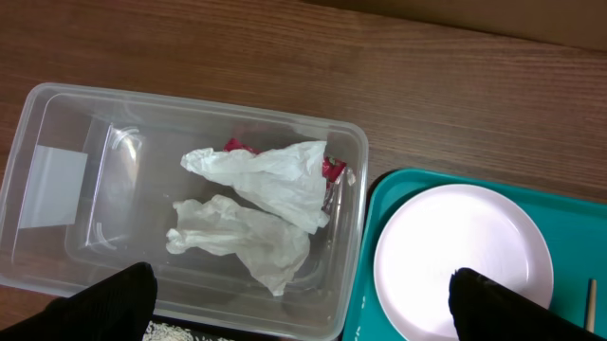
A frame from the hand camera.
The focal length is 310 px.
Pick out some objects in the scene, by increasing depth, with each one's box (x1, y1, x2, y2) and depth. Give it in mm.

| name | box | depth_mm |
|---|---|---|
| crumpled white tissue | [181, 141, 329, 234] | 319 |
| crumpled white tissue | [166, 195, 310, 296] | 330 |
| red candy wrapper | [223, 138, 346, 183] | 335 |
| wooden stick | [585, 279, 597, 332] | 336 |
| teal tray | [342, 170, 607, 341] | 343 |
| white plate | [374, 185, 553, 341] | 345 |
| clear plastic bin | [0, 83, 368, 340] | 367 |

